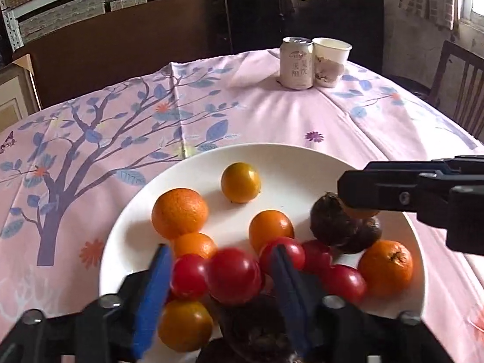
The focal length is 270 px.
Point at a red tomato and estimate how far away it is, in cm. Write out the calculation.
Location: (233, 270)
Opposite edges: (206, 276), (260, 276)
Apparent size = 260 - 206 = 54 px
Physical size ≈ 2.9 cm
Depth = focal length × physical size / apparent size = 270 × 2.9 / 54 = 14.5 cm
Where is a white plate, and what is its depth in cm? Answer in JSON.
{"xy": [295, 176], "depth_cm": 26.9}
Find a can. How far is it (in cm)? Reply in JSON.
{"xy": [295, 50], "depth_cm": 40.8}
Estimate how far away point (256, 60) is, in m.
0.565
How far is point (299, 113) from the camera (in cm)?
39.3
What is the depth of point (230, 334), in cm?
13.2
